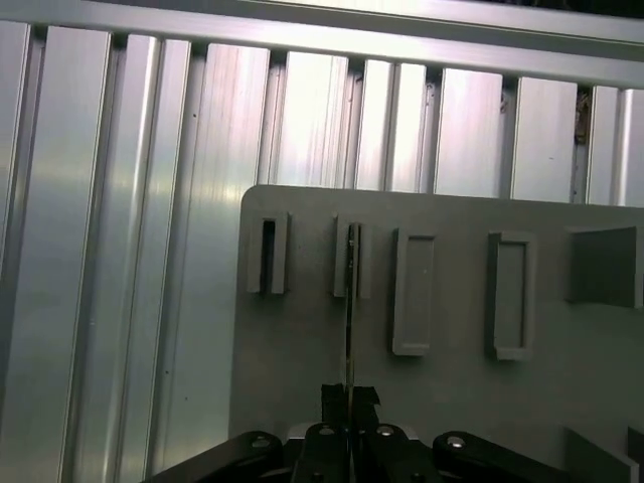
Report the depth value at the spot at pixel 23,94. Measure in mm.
196 mm
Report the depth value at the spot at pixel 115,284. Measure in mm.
194 mm
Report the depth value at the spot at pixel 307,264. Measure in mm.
190 mm
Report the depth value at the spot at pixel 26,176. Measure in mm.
196 mm
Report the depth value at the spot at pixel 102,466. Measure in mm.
190 mm
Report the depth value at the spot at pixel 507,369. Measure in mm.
191 mm
